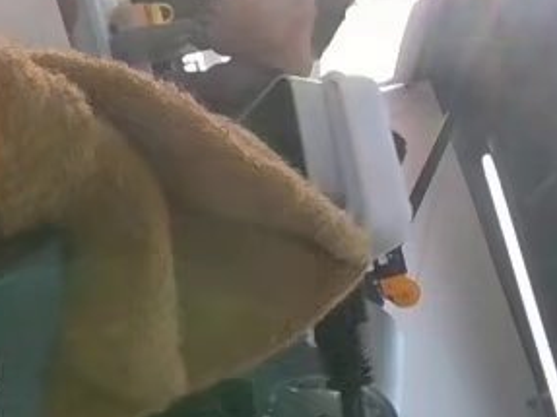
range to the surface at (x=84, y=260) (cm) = 10
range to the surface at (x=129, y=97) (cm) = 10
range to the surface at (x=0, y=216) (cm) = 9
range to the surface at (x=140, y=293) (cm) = 10
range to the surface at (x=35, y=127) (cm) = 8
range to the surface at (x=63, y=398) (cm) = 11
